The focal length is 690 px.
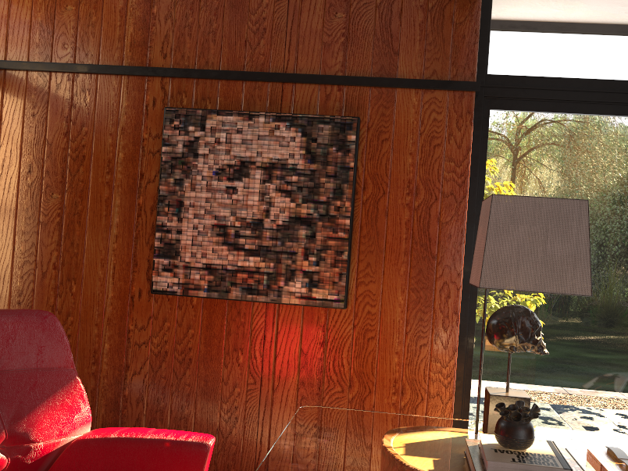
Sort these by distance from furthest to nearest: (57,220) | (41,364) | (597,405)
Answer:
(57,220) → (597,405) → (41,364)

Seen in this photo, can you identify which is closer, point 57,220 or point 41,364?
point 41,364

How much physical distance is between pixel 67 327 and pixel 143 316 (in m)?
0.38

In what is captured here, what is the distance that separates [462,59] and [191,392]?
198 cm

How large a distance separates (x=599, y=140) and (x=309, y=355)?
1.65 metres

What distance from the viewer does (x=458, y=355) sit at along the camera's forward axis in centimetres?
315

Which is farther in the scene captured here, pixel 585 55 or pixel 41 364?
pixel 585 55

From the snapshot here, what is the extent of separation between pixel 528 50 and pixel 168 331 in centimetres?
212

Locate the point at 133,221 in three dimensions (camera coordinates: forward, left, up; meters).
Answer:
(3.31, 0.86, 0.07)

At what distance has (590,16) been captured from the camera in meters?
3.14

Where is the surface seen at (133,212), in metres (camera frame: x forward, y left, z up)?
(3.31, 0.85, 0.11)

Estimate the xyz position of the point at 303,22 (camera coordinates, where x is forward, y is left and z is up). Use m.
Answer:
(3.23, 0.05, 0.99)

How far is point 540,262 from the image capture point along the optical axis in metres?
1.96

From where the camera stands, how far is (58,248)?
3.36 meters

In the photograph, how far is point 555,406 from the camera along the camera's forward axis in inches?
122

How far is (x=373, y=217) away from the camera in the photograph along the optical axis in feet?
10.4

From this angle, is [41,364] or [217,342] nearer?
[41,364]

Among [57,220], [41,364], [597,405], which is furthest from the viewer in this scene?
[57,220]

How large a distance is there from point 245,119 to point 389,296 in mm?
1043

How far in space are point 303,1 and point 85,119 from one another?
1.18 metres

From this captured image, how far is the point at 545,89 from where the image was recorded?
3.14 meters

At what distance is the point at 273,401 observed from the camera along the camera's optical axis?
320 cm

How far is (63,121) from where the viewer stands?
11.1ft
